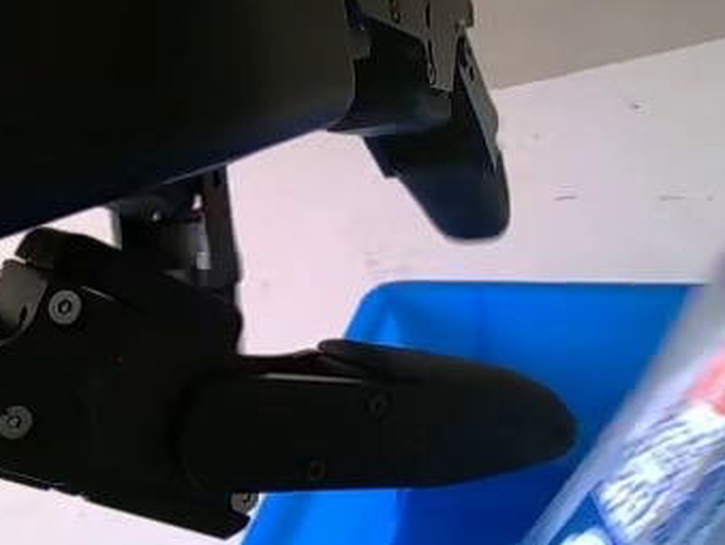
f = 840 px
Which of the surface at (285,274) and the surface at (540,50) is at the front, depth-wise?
surface at (285,274)
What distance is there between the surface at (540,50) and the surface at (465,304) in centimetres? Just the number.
32.7
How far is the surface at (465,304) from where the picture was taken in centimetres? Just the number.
26.2
